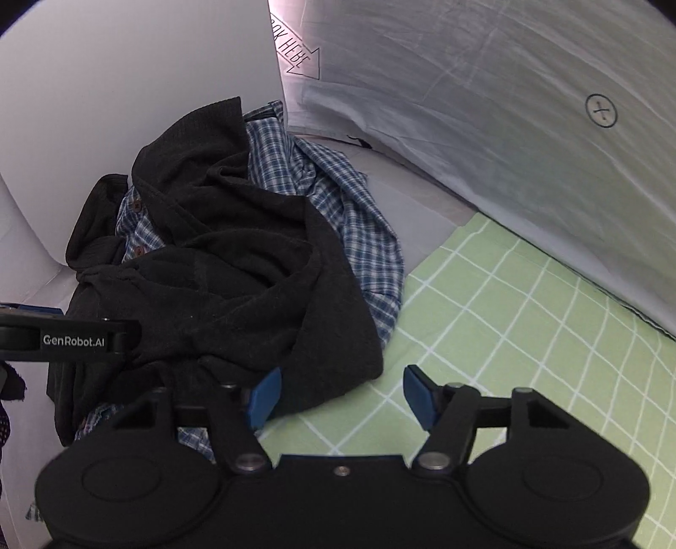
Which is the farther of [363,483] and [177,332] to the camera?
[177,332]

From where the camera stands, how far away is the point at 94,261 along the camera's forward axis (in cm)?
25.6

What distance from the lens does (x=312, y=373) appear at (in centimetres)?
18.0

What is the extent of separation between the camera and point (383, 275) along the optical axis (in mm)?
237

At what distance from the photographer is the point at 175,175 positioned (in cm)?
24.1

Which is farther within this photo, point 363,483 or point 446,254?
point 446,254

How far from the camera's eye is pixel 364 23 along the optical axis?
27.1cm

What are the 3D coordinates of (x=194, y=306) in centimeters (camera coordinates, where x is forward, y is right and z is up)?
(19.7, -10.1, -1.0)

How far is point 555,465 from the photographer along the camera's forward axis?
46mm

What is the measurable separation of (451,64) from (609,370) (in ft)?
1.04

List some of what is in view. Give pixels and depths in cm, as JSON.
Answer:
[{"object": "green checked sheet", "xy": [527, 338], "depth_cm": 21.3}, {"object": "pale grey cloth wall", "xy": [507, 148], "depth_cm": 25.4}]

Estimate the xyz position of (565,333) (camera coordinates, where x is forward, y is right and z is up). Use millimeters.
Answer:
(211, 183, -34)

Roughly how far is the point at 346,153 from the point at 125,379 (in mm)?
376

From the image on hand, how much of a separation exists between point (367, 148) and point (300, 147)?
0.451ft

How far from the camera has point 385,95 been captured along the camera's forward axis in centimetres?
33.1

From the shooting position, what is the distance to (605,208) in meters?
0.20

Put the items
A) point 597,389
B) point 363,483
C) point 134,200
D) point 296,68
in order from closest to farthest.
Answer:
point 363,483, point 597,389, point 134,200, point 296,68

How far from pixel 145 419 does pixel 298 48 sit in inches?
18.46
